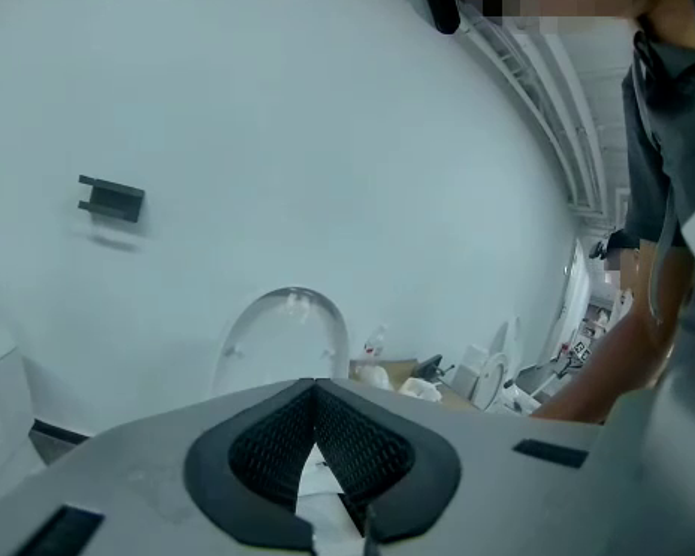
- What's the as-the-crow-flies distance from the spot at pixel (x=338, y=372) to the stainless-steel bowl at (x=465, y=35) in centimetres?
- no stainless-steel bowl in view
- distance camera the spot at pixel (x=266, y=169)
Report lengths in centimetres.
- 60cm
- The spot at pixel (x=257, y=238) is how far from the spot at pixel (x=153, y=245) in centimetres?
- 31cm
